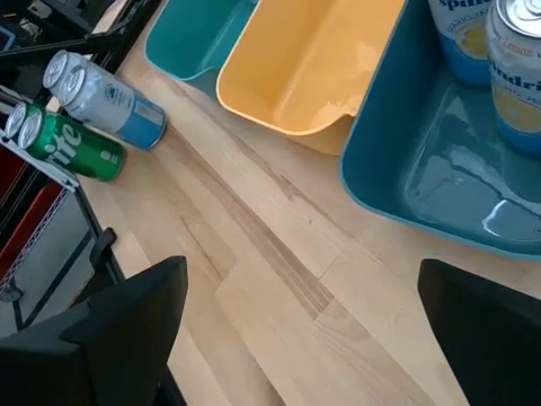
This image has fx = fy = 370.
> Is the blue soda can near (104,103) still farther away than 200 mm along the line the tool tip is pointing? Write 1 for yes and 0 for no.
1
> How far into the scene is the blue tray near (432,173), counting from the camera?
Approx. 281 mm.
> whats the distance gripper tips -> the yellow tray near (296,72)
Approx. 319 mm.
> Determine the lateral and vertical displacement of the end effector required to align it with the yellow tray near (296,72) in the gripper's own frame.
Right 18 mm; up 52 mm.
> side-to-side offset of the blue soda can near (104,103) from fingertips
Left 205 mm.
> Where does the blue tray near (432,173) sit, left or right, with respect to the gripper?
Right.
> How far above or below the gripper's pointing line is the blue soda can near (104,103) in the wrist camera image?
Up 19 mm.
